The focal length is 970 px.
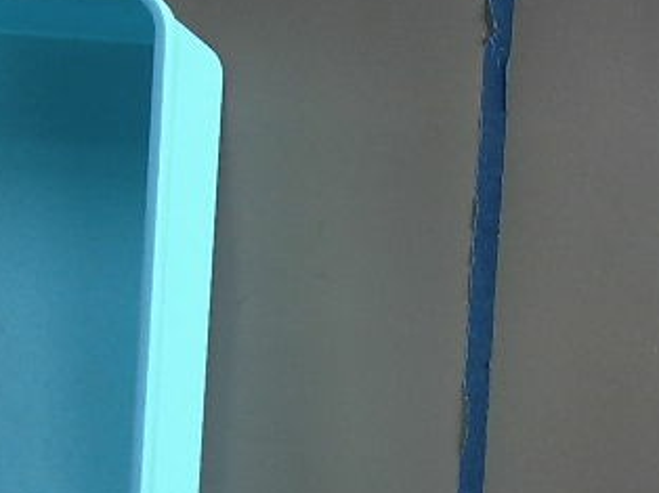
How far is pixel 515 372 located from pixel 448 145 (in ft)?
0.302

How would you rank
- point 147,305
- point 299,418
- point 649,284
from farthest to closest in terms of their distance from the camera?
point 299,418
point 649,284
point 147,305

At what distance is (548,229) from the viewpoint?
14.44 inches

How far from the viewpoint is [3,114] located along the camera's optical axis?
38.7 centimetres

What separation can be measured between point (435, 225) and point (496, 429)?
3.28 inches

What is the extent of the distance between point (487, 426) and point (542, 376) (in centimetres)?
2.9

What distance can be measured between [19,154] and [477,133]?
174 mm

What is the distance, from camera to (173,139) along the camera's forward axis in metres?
0.310

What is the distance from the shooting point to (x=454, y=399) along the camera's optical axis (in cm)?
37.9

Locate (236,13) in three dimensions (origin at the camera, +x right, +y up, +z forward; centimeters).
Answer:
(-3.5, 8.9, 37.4)

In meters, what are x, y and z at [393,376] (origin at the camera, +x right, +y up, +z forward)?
(0.025, -0.051, 0.381)

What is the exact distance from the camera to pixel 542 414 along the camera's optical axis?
37.5 centimetres

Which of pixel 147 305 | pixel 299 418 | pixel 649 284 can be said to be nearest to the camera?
pixel 147 305

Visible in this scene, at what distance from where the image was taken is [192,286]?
1.156 ft

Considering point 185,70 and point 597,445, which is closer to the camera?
point 185,70

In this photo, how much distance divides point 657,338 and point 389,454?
0.374 ft

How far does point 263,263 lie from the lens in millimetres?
383

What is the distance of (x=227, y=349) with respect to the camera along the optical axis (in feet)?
1.273

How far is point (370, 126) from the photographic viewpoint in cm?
37.1

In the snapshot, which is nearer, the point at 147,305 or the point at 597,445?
the point at 147,305

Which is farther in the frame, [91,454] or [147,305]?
[91,454]

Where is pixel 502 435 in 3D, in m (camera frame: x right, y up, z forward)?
(0.068, -0.074, 0.378)

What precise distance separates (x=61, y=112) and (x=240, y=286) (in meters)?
0.094
